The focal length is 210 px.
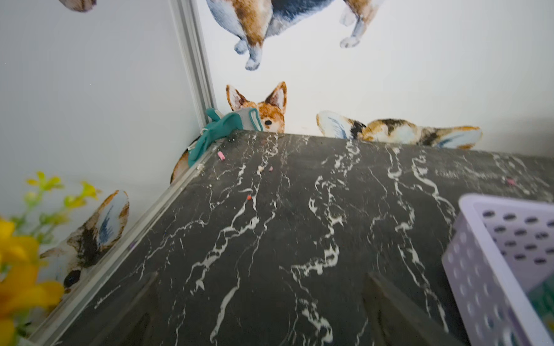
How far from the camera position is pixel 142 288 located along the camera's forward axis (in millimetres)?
79

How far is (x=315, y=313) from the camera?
0.210 meters

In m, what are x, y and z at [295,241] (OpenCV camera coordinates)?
(0.021, 0.079, 0.268)

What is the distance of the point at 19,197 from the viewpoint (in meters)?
0.208

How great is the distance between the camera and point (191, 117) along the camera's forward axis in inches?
18.44

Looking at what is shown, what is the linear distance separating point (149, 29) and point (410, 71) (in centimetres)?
45.2

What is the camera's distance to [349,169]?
1.221 ft

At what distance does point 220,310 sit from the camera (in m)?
0.212

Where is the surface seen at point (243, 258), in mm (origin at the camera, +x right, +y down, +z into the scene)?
(-41, 94, 253)

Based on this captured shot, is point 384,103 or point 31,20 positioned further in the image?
point 384,103

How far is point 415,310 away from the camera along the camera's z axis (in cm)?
7.4

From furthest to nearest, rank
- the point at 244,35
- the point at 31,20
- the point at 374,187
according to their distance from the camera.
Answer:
the point at 244,35, the point at 374,187, the point at 31,20

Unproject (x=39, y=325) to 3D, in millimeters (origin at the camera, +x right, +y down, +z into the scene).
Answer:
(-283, 170, 240)

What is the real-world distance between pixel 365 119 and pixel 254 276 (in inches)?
14.23

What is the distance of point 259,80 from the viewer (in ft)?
1.473

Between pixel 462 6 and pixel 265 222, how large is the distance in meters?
0.409

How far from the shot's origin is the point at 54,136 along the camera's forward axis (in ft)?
0.750

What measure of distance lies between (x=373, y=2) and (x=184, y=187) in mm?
416

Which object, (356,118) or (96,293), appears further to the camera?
(356,118)

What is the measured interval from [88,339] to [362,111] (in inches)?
18.45

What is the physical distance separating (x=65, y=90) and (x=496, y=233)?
1.566 ft

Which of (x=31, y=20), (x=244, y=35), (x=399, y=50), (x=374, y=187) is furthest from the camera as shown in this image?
(x=244, y=35)

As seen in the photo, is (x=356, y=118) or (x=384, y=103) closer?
(x=384, y=103)
